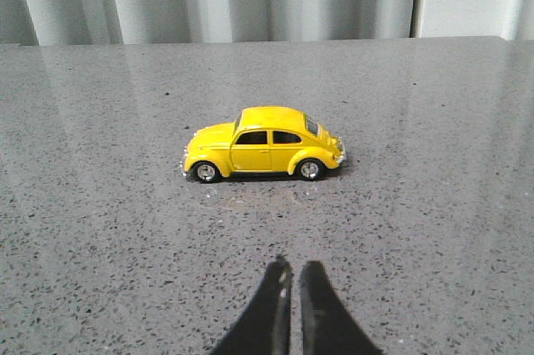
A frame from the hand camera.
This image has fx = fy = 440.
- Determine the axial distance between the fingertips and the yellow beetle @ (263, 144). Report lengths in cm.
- Looks like 17.3 cm.
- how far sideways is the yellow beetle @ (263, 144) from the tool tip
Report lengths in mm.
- It's 16 mm to the left.
